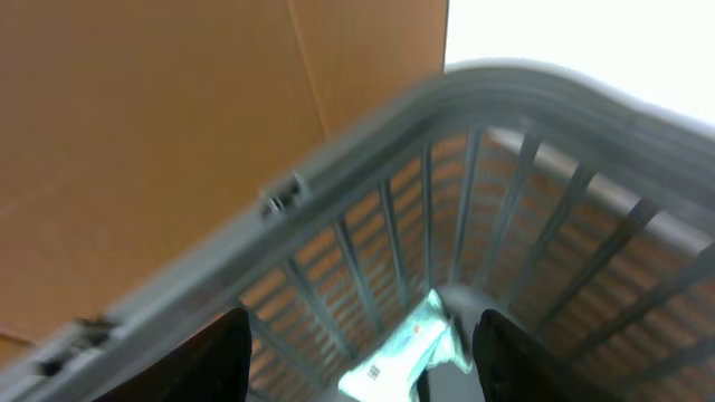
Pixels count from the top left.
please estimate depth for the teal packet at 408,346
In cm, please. 32.9 centimeters
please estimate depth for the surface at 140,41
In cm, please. 27.5 centimeters
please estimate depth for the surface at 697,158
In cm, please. 17.0 centimeters
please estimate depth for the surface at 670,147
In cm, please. 17.5 centimeters
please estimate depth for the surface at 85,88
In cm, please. 26.8 centimeters
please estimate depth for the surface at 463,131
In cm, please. 23.1 centimeters
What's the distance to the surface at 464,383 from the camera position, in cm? 33.9 centimeters
